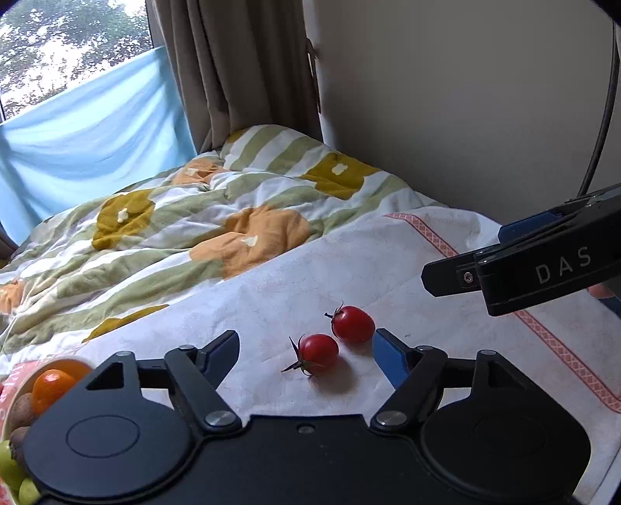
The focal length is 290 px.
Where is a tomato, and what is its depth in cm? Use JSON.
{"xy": [352, 325], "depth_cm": 23.4}
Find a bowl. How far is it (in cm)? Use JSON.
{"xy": [78, 367], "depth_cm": 20.3}
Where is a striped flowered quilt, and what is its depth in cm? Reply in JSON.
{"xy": [113, 260], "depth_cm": 65.0}
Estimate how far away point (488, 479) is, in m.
0.04
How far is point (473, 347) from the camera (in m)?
0.22
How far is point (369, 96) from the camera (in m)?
0.94
